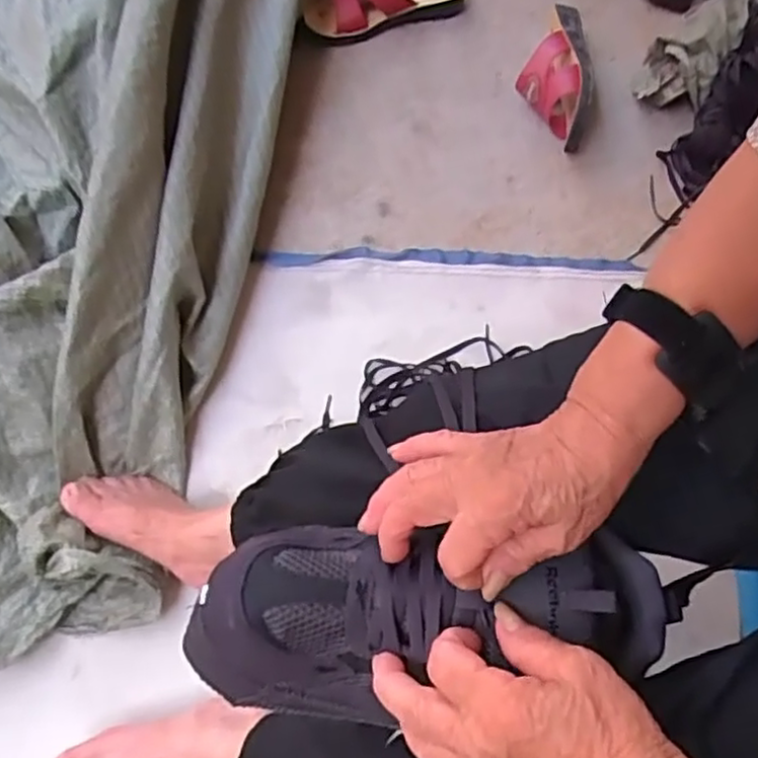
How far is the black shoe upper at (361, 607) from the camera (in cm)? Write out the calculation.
Opposite edges: (186, 625), (666, 631)
Actual size ≈ 26.1 cm
Size in the image = sqrt((666 - 186)^2 + (631 - 625)^2) = 480 px
Focal length ≈ 690 px
Distance from the camera = focal length * actual size / size in the image = 690 * 26.1 / 480 = 37.5 cm
